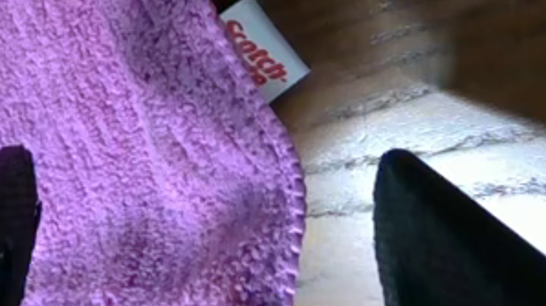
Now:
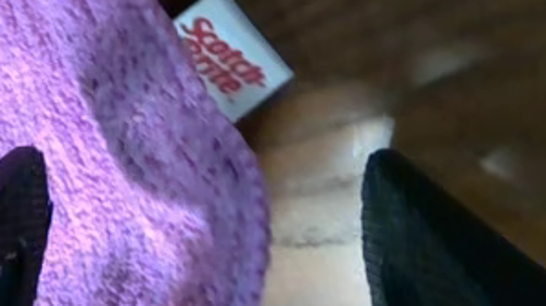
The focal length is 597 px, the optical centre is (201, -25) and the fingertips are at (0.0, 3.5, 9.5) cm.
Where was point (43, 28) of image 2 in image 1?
[73, 20]
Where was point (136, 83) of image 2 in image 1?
[189, 78]
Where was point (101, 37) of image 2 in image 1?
[159, 37]
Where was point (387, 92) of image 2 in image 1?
[390, 90]
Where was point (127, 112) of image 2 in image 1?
[177, 102]
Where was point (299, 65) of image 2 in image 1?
[315, 64]
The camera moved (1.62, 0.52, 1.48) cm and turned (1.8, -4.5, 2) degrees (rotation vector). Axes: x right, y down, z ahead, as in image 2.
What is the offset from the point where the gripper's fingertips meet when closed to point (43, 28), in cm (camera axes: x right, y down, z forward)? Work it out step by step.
Match in image 1: (73, 20)
Lens distortion: small
Corrected for the turn = (73, 20) rotated by (-1.8, 4.5, -2) degrees = (123, 42)
Parallax in x = 123 - 43 = 80 px
Pixels from centre = 123 - 201 = -78 px
Depth = (focal length × move right - pixels from centre × move ahead) / parallax = (597 × 1.62 - (-78) × 1.48) / 80 = (967.14 - (-115.44)) / 80 = 1082.58 / 80 = 13.5 cm
Right of the camera = (x - centre x) × depth / focal length = (43 - 201) × 13.5 / 597 = -3.6 cm
Down from the camera = (y - centre y) × depth / focal length = (28 - (-25)) × 13.5 / 597 = 1.2 cm
From the fingertips = (right, down, depth) - fingertips = (-3.6, 1.2, 13.5) - (0.0, 3.5, 9.5) = (-3.6, -2.3, 4.0) cm
Would closing now pinch that exact spot? no
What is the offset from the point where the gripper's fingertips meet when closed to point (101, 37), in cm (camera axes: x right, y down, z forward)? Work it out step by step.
Match in image 1: (159, 37)
Lens distortion: small
Corrected for the turn = (159, 37) rotated by (-1.8, 4.5, -2) degrees = (208, 56)
Parallax in x = 208 - 101 = 107 px
Pixels from centre = 208 - 201 = 7 px
Depth = (focal length × move right - pixels from centre × move ahead) / parallax = (597 × 1.62 - 7 × 1.48) / 107 = (967.14 - 10.36) / 107 = 956.78 / 107 = 8.9 cm
Right of the camera = (x - centre x) × depth / focal length = (101 - 201) × 8.9 / 597 = -1.5 cm
Down from the camera = (y - centre y) × depth / focal length = (37 - (-25)) × 8.9 / 597 = 0.9 cm
From the fingertips = (right, down, depth) - fingertips = (-1.5, 0.9, 8.9) - (0.0, 3.5, 9.5) = (-1.5, -2.6, -0.6) cm
Would closing now pinch that exact spot? no
